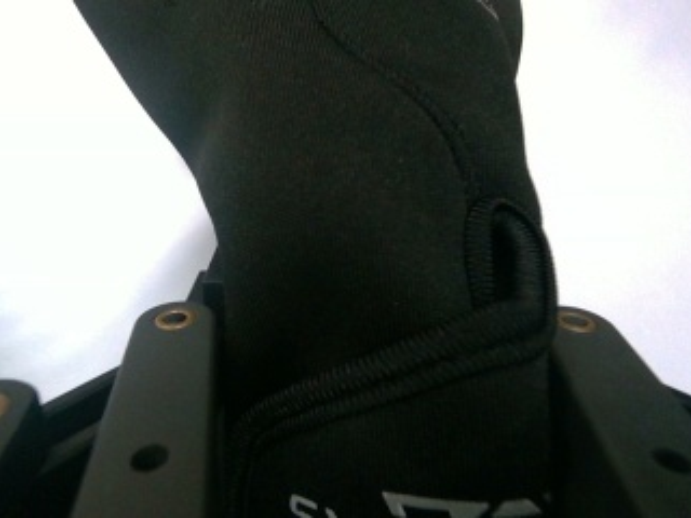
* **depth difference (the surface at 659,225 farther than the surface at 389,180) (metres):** 0.140
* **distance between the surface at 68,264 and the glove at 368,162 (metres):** 0.184
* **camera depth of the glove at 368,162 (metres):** 0.067
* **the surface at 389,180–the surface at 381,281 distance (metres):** 0.014
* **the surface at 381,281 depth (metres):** 0.067
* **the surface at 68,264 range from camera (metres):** 0.200
